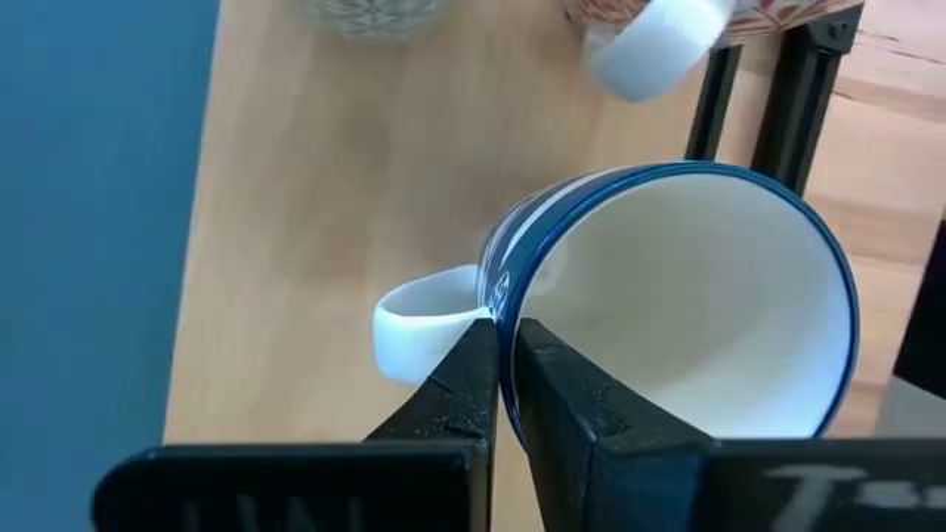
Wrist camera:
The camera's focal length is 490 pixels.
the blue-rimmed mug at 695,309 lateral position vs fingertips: right: 2.1 inches
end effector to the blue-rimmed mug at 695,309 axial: 1.1 inches
